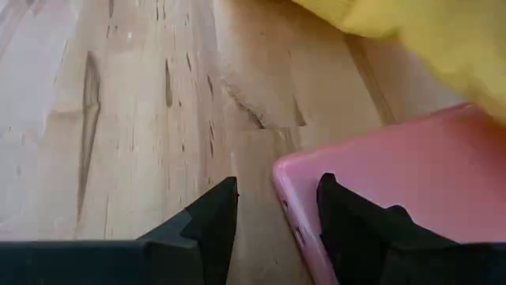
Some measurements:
How far do the fingertips need to slide left or right to match up with the pink phone at (425, 165)? (Unit: mm) Roughly is fine. Reply in plain English. 63 millimetres to the right, roughly.
